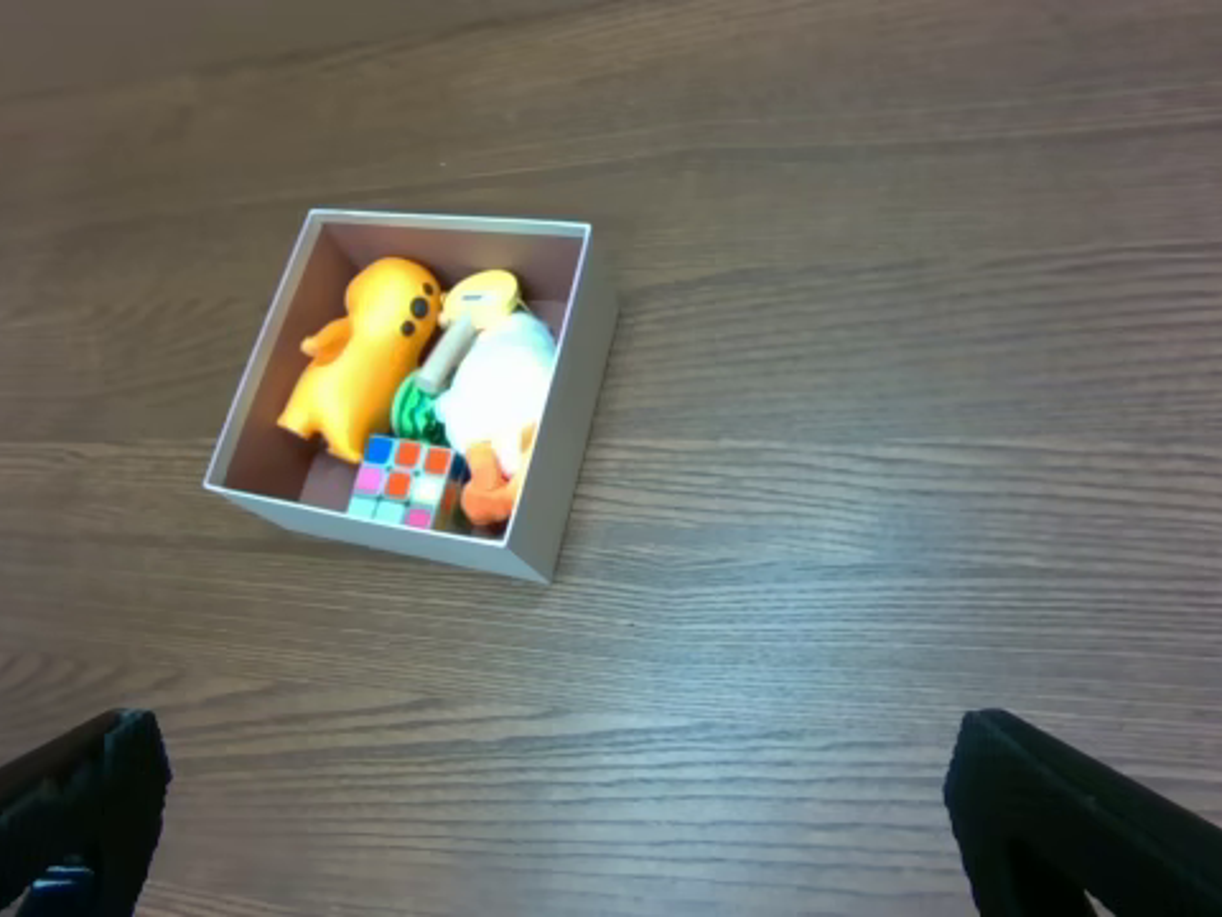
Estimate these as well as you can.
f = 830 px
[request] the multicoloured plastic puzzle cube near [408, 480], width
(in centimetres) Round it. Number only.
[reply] 6
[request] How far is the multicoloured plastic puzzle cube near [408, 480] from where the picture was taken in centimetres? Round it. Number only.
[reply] 48
